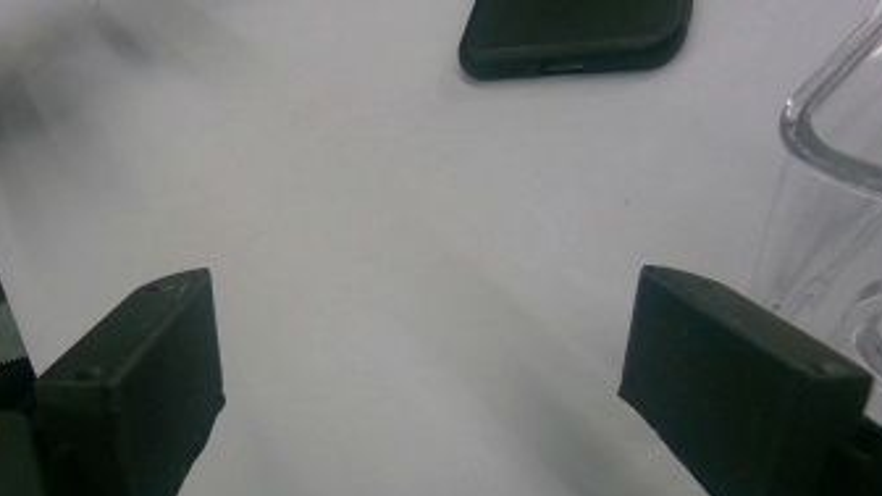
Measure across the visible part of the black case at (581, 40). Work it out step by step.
Real size: about 7.6 cm
Opposite edges: (460, 40), (683, 40)
Size in the image = 683 - 460 = 223 px
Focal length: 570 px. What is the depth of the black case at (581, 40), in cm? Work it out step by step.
Depth = focal length * real size / size in the image = 570 * 7.6 / 223 = 19.4 cm
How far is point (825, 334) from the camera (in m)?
0.13
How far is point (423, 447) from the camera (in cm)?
15.5
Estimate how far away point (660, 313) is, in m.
0.09
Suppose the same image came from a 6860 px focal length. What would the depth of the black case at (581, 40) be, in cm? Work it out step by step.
Depth = focal length * real size / size in the image = 6860 * 7.6 / 223 = 233.8 cm
